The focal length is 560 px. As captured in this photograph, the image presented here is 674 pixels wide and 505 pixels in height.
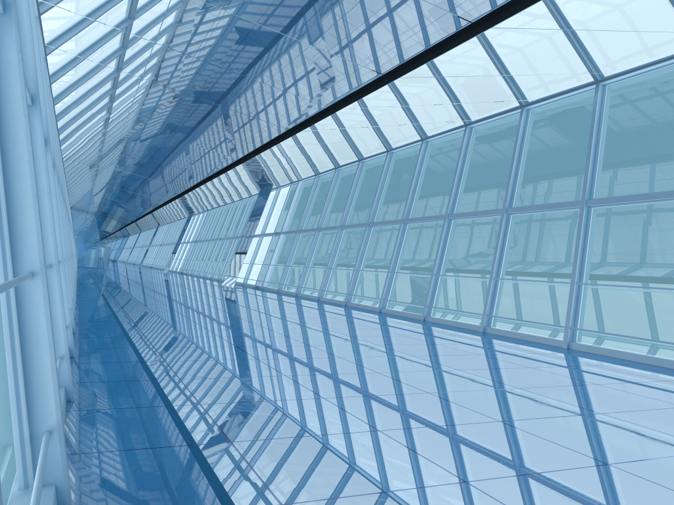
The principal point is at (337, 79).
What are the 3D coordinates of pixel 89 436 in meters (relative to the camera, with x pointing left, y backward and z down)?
(1.48, -3.33, 2.14)

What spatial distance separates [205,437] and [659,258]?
183 feet

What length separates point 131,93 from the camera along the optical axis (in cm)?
1127

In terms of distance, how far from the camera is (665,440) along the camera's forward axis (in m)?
3.81

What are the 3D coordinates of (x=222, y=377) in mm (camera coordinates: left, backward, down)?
(1069, -5216, 2793)

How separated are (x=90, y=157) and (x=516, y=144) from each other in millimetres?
14827

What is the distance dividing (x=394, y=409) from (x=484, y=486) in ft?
5.19

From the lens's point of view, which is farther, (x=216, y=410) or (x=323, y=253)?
(x=323, y=253)

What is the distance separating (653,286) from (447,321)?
46485 millimetres

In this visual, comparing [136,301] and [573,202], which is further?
[136,301]

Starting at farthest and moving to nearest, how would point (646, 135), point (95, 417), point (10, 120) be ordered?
1. point (646, 135)
2. point (95, 417)
3. point (10, 120)

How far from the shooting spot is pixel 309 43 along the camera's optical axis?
730 cm

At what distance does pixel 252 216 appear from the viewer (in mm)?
25067

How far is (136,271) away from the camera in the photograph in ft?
132

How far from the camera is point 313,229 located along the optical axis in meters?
20.3

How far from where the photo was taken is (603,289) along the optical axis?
46706 mm

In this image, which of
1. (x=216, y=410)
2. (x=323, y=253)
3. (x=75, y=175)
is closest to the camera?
(x=216, y=410)

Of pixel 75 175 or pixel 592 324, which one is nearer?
pixel 75 175

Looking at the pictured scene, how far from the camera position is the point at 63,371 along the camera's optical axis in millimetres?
4162

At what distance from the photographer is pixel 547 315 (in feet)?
144

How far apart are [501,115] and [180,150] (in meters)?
8.51

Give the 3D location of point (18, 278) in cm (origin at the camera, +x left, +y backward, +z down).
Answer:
(114, -200, 72)

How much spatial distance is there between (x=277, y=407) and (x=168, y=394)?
92cm
